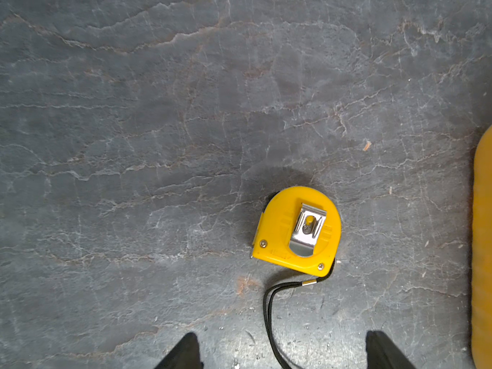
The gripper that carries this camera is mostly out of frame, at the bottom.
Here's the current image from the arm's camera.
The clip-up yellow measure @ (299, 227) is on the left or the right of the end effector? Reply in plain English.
Right.

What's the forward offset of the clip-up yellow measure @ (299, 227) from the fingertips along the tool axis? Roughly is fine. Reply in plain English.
8 centimetres in the pointing direction.

